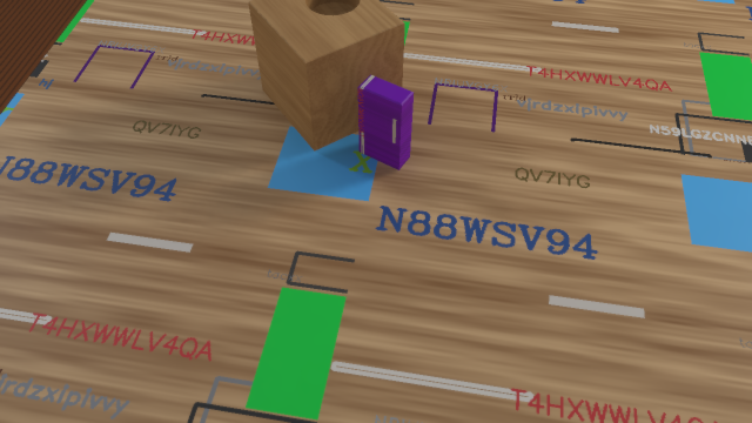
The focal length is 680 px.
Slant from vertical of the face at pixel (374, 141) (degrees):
0°
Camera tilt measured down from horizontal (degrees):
51°
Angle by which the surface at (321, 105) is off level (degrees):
90°
